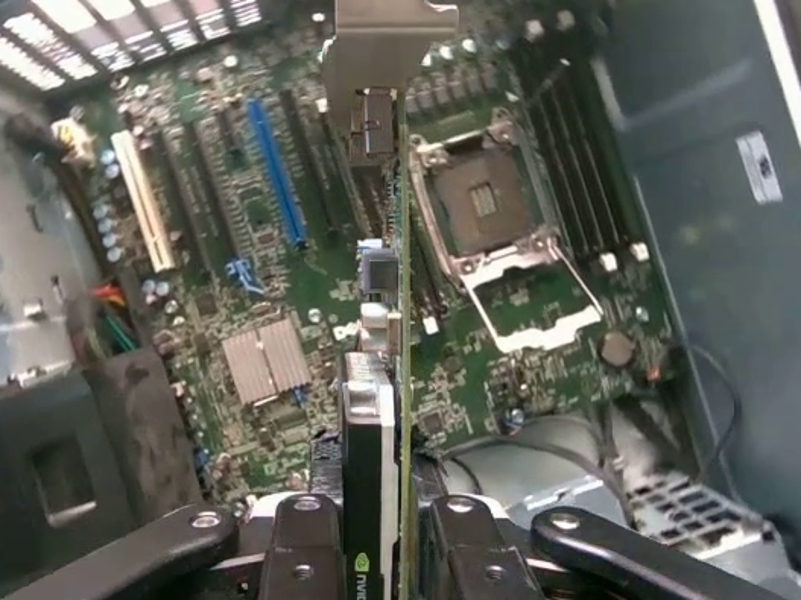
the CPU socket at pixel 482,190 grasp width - 8.0 centimetres.
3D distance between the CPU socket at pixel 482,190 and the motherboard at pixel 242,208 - 14.9 centimetres.
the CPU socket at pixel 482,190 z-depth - 37.0 centimetres.
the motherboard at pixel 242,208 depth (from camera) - 36.9 centimetres.
